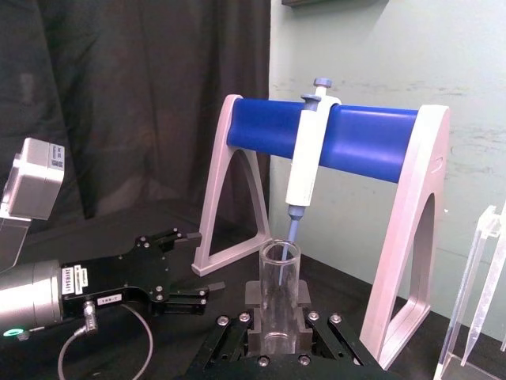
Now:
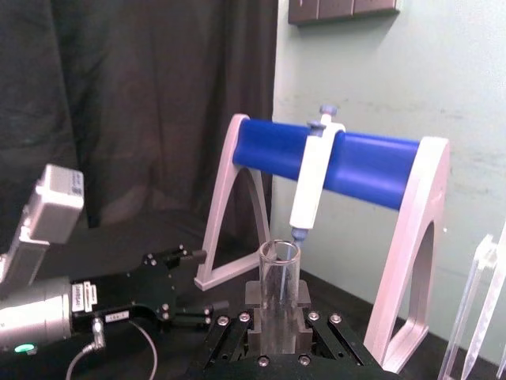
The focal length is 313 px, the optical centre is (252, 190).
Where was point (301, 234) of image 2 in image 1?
[298, 213]
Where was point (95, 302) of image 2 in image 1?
[85, 284]
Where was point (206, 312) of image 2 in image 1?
[202, 293]
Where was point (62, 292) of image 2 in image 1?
[51, 274]
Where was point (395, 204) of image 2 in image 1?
[394, 177]
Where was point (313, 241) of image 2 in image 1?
[313, 227]
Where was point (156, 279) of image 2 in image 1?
[150, 261]
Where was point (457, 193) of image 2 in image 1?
[457, 173]
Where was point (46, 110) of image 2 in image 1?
[35, 97]
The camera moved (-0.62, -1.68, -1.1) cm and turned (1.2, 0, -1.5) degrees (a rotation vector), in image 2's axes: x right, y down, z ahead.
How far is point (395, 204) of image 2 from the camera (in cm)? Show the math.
Match in image 1: (394, 177)
Lens distortion: small
With the camera's turn undone = (394, 177) rotated by (-1.2, 0, 1.5) degrees = (394, 187)
Shift in y = 187 − 204 = -17 px
Pixels from centre = 187 − 190 = -3 px
Depth = (focal length × move down − pixels from centre × move ahead) ÷ shift = (313 × (-1.68) − (-3) × (-1.1)) ÷ (-17) = (-525.84 − 3.3) ÷ (-17) = -529.14 ÷ (-17) = 31.1 cm
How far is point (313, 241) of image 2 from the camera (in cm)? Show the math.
Match in image 1: (313, 227)
Lens distortion: small
With the camera's turn undone = (313, 227) rotated by (-1.2, 0, 1.5) degrees = (312, 235)
Shift in y = 235 − 241 = -6 px, too small to triangulate
Estimated depth ≈ 91.6 cm
